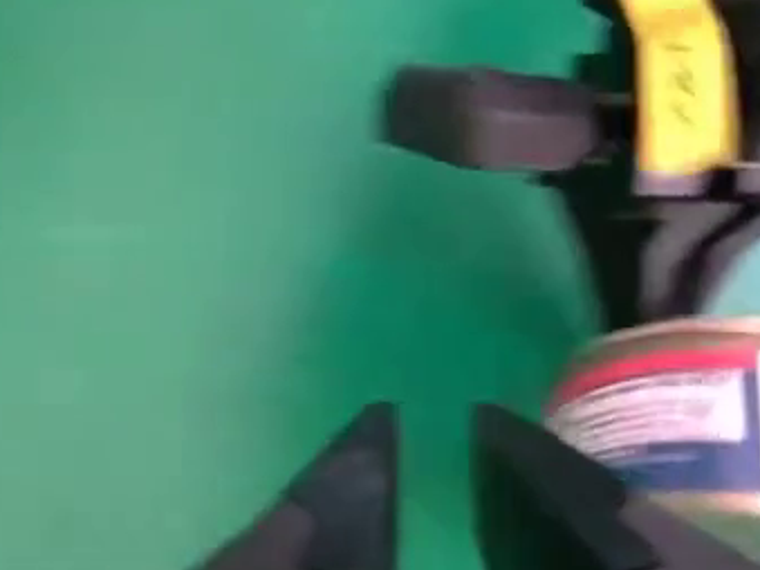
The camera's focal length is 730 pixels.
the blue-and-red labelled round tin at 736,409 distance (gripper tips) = 2.6 in.
